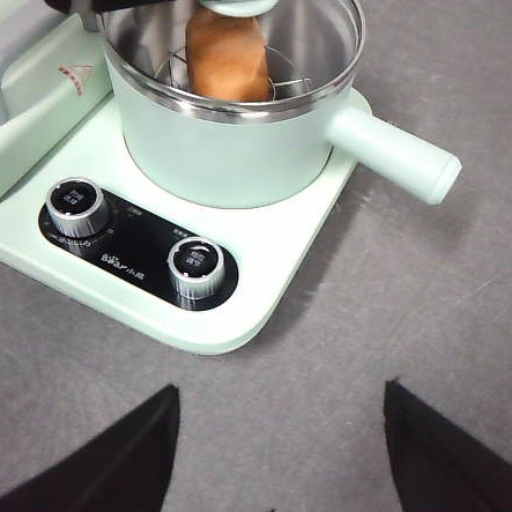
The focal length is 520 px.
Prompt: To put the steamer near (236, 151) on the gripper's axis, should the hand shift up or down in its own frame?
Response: up

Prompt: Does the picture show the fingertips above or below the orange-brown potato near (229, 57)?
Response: below

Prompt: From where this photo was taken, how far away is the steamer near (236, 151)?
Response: 0.307 meters

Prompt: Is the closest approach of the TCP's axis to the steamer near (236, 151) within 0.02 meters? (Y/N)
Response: N

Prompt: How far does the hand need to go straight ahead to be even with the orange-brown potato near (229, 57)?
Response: 0.227 meters

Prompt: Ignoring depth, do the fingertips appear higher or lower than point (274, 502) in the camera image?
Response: higher

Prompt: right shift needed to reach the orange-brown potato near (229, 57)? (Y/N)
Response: N

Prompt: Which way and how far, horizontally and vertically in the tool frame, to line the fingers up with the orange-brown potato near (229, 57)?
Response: left 0.030 meters / up 0.081 meters

